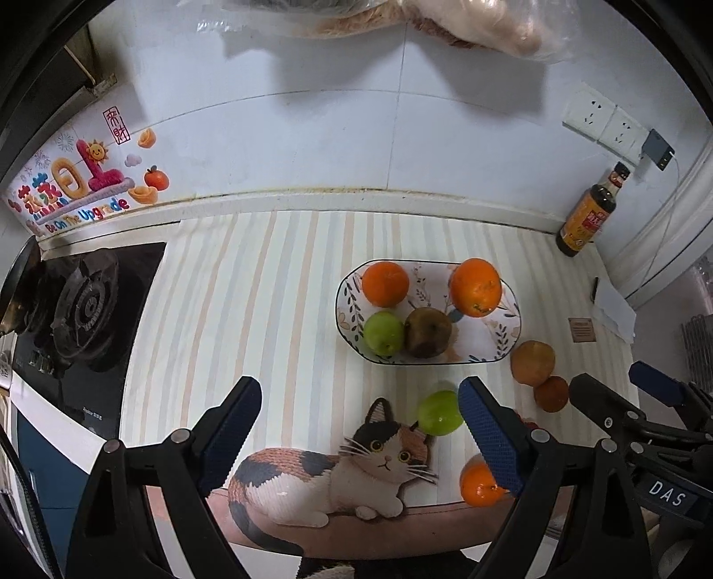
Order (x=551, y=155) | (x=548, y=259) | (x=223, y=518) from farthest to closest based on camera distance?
(x=548, y=259) > (x=551, y=155) > (x=223, y=518)

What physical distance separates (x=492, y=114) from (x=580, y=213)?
0.276 m

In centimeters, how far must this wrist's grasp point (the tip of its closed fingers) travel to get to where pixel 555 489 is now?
10.2

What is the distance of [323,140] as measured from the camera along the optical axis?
1.181 ft

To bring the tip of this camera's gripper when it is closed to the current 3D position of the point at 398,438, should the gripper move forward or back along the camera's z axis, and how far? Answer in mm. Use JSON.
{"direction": "forward", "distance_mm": 186}

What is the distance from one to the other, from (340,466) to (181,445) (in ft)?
0.948

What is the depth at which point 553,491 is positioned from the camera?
0.043 metres

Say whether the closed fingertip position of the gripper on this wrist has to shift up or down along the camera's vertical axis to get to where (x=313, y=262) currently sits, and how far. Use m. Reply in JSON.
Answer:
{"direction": "up", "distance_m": 0.098}

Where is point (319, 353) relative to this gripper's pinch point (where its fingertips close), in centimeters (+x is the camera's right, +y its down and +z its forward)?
(-5.3, 3.5, 23.6)

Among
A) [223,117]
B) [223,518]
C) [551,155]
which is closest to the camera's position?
[223,518]

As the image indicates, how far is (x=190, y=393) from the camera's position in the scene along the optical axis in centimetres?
33.0

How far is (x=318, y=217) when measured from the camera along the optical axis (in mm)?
476

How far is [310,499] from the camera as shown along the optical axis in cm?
27.7

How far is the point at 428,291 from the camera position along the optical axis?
0.405 metres

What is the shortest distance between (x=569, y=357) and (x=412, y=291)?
1.014ft

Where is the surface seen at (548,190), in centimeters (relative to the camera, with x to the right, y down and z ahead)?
(36.8, -21.6, 40.2)

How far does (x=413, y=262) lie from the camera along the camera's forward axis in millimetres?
403

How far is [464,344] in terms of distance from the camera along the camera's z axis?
36.6 cm

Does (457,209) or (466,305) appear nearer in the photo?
(466,305)

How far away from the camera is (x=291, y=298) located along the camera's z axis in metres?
0.402

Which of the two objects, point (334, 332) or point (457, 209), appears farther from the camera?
point (457, 209)

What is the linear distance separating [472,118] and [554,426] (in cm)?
48.1

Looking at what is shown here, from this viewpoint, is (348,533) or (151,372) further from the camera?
(151,372)

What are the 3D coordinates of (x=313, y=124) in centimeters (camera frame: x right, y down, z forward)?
(-6.5, -25.9, 33.3)

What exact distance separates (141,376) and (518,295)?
65.2 centimetres

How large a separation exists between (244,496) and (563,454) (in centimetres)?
36.8

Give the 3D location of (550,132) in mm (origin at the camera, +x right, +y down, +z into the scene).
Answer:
(305, -271, 289)
